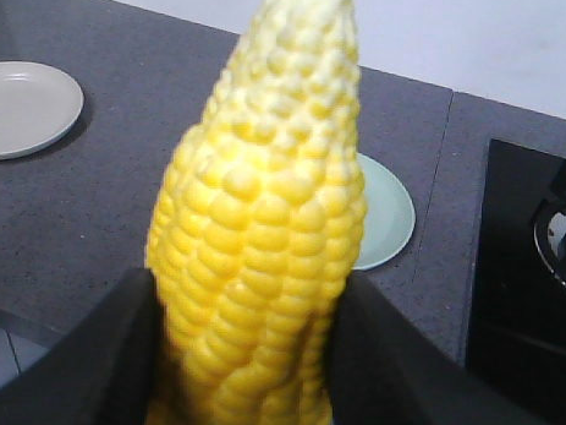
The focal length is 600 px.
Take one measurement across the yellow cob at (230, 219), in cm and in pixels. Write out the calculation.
Real size ≈ 4.1 cm
Edge pixels: (152, 215), (362, 228)
Size in pixels = sqrt((362 - 152)^2 + (228 - 215)^2) = 210 px
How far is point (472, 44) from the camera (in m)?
0.878
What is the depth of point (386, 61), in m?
0.945
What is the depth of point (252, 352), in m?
0.105
